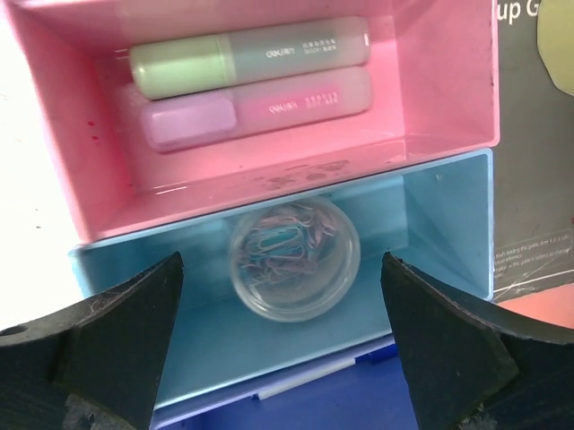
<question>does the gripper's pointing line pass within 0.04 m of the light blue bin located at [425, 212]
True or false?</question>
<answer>False</answer>
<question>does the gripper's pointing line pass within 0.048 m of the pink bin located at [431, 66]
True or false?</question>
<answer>False</answer>
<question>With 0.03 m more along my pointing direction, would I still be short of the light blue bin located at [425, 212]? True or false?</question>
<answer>True</answer>
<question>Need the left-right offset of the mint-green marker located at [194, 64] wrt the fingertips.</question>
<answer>0.039 m left</answer>
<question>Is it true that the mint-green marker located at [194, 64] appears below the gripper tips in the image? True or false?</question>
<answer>False</answer>
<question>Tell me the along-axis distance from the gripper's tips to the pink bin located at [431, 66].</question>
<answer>~0.086 m</answer>
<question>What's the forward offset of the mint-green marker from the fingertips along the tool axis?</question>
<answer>~0.075 m</answer>
